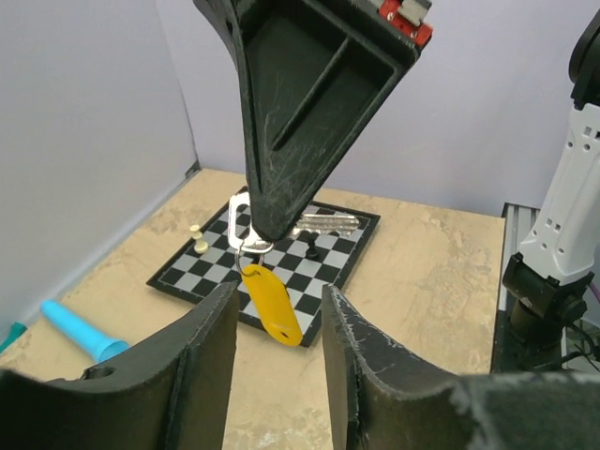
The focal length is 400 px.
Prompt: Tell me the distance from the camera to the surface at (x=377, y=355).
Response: 84 millimeters.

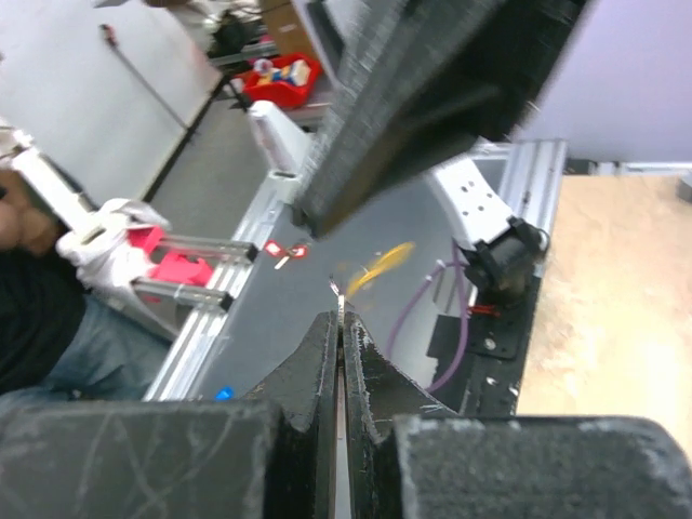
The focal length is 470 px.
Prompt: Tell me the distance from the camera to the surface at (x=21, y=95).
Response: 2136 millimeters.

